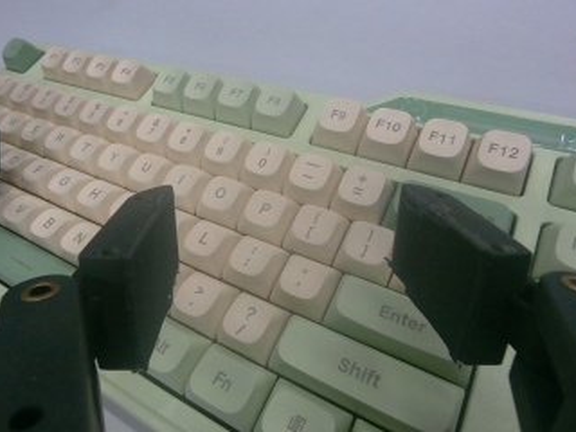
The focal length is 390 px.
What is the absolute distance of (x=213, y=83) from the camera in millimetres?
171

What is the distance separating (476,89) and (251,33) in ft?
0.48

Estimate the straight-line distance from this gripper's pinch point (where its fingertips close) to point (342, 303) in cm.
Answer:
2.3

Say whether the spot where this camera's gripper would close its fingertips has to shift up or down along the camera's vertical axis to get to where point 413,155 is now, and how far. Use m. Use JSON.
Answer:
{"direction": "up", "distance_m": 0.030}

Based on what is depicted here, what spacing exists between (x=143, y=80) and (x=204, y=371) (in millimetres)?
145

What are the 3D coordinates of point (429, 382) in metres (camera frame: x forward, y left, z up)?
(0.102, -0.036, -0.043)

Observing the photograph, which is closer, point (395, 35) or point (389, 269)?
point (389, 269)

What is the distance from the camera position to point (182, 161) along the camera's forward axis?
0.524 ft

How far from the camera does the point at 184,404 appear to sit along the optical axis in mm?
112

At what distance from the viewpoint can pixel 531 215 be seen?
12.6cm

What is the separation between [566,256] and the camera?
0.11 metres

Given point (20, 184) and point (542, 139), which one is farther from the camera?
point (20, 184)

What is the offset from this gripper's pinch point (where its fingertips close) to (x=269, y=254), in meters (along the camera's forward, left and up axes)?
(0.015, 0.006, -0.004)

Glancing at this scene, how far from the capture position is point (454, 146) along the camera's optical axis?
13.4 cm

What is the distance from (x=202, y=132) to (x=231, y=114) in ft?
0.05

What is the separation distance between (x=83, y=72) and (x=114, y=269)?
0.576ft

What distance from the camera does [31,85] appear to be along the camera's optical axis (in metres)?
0.20

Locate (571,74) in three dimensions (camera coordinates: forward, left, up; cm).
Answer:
(20.1, -13.8, 6.9)

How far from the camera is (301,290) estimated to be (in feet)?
0.39

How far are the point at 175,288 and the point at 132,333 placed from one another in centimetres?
5.8

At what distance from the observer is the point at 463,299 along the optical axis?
3.00 inches

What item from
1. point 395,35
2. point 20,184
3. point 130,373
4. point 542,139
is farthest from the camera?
point 395,35

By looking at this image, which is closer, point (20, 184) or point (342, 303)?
point (342, 303)

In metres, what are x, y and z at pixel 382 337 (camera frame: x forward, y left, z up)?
(0.110, -0.026, -0.034)

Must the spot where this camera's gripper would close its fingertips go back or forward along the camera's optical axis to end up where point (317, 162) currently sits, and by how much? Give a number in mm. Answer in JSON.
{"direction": "forward", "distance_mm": 28}

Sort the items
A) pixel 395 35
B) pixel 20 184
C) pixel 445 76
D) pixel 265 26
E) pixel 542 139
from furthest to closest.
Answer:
pixel 265 26, pixel 395 35, pixel 445 76, pixel 20 184, pixel 542 139

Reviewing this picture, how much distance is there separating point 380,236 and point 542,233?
46 millimetres
